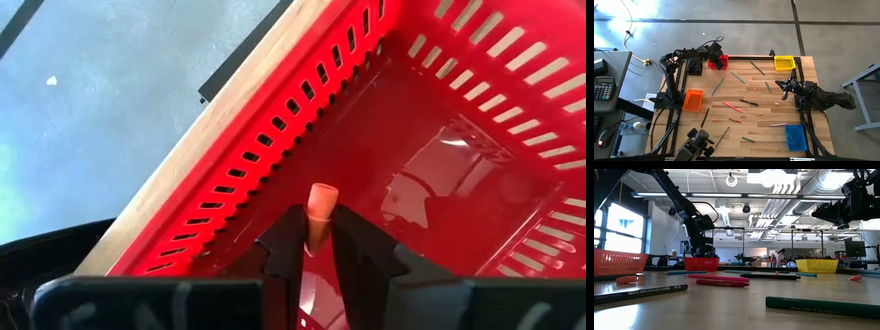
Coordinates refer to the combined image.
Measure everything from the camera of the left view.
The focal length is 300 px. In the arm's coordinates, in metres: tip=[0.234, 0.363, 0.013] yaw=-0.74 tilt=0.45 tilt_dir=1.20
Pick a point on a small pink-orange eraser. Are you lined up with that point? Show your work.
Small pink-orange eraser: pixel (319, 211)
Spot straight below the gripper: (322, 219)
Offset right in the image: about 0.000 m
Offset up in the image: about 0.004 m
Image right, in the arm's axes = (cos(yaw), sin(yaw)) = (cos(-0.74), sin(-0.74)) = (0.738, -0.674)
Image up, in the arm's axes = (-sin(yaw), cos(yaw)) = (0.674, 0.738)
Move = offset right * image right + offset up * image up = 0.000 * (0.738, -0.674) + 0.004 * (0.674, 0.738) = (0.003, 0.003) m
Goal = tip + move = (0.234, 0.363) + (0.003, 0.003) = (0.237, 0.366) m
Length of the move = sqrt(0.003^2 + 0.003^2) = 0.004 m
Lined up (within 0.02 m)? 0.004 < 0.02, so yes
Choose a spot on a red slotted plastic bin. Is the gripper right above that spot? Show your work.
Red slotted plastic bin: pixel (439, 137)
Spot straight below the gripper: (322, 219)
Offset right in the image: about 0.047 m
Offset up in the image: about 0.033 m
Image right, in the arm's axes = (cos(yaw), sin(yaw)) = (cos(-0.74), sin(-0.74)) = (0.738, -0.674)
Image up, in the arm's axes = (-sin(yaw), cos(yaw)) = (0.674, 0.738)
Move = offset right * image right + offset up * image up = 0.047 * (0.738, -0.674) + 0.033 * (0.674, 0.738) = (0.057, -0.007) m
Goal = tip + move = (0.234, 0.363) + (0.057, -0.007) = (0.291, 0.356) m
Length of the move = sqrt(0.057^2 + (-0.007)^2) = 0.057 m
Lined up (within 0.02 m)? 0.057 >= 0.02, so no
